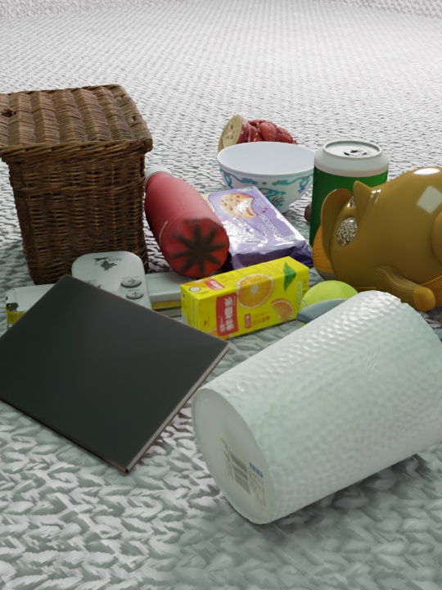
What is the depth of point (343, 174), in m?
0.86
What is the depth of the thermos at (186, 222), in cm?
89.4
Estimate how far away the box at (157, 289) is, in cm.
80.0
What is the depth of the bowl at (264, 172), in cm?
106.4
